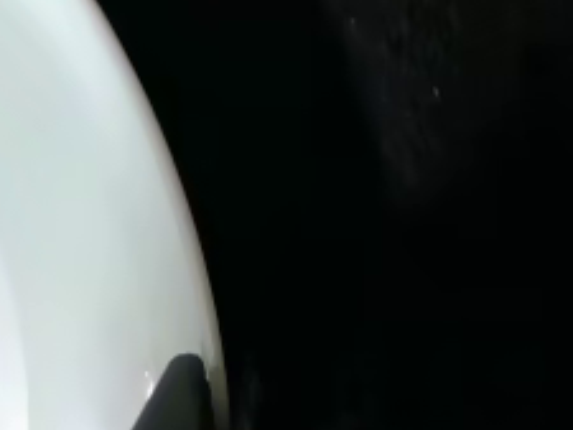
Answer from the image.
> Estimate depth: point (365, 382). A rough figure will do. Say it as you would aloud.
eleven centimetres
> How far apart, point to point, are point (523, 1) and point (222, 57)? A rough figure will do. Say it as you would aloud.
four centimetres
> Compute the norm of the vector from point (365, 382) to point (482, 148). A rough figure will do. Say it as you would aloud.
three centimetres
